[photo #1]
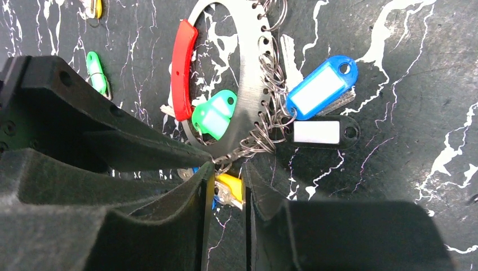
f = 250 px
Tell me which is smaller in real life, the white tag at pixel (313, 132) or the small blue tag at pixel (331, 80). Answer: the white tag
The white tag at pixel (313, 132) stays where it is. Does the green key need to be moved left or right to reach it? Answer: right
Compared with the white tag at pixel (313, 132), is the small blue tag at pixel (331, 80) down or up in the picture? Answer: up
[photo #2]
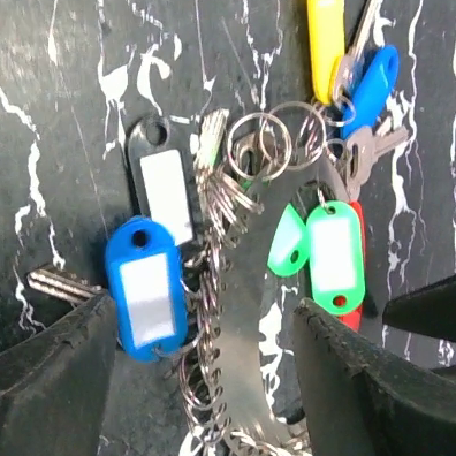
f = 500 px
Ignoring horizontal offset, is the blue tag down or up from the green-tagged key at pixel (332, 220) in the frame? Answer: up
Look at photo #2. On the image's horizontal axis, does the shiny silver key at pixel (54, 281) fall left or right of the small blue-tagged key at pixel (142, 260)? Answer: left
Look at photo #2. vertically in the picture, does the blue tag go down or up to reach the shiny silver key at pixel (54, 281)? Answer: down
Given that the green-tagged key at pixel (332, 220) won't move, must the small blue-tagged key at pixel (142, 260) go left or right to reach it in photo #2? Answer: right
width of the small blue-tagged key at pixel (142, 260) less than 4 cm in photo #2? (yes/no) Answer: yes
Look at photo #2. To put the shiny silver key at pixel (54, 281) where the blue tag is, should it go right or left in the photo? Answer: right
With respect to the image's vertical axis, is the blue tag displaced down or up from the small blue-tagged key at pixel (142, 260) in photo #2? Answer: up
